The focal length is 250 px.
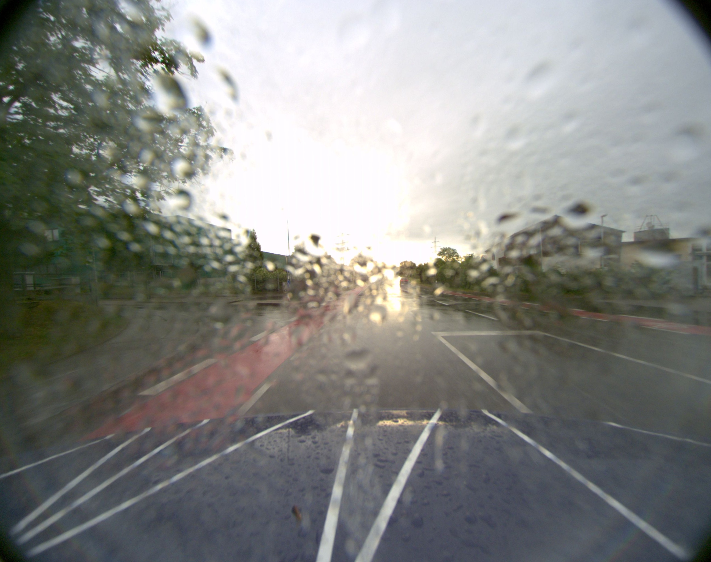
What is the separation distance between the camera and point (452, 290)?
30.5 meters

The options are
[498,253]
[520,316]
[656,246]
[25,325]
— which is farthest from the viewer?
[498,253]

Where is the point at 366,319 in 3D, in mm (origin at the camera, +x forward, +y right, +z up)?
(10577, 383, -1497)

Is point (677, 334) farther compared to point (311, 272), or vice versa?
point (311, 272)

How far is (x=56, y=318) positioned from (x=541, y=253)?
3812cm

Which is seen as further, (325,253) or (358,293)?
(325,253)

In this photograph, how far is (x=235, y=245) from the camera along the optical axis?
37429mm

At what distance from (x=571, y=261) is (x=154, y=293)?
143 ft

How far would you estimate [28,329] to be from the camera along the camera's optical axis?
6.85 m

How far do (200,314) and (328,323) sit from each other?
6757 mm

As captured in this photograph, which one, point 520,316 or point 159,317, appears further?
point 520,316

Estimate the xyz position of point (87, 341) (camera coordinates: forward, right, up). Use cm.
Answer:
(632, -682, -146)

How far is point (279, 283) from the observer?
28393mm

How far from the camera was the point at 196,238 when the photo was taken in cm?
2654

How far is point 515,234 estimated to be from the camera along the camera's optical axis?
1537 inches

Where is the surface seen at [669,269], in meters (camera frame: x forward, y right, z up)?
(18.72, 23.46, 1.06)

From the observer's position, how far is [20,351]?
5370mm

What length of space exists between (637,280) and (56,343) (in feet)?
99.5

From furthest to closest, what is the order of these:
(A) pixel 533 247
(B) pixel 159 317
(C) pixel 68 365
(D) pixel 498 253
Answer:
(D) pixel 498 253 > (A) pixel 533 247 > (B) pixel 159 317 > (C) pixel 68 365

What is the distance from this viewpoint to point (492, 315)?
24.9 metres

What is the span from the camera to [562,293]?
2007cm

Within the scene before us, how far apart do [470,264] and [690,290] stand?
15.6m

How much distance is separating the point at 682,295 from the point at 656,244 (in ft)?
44.2
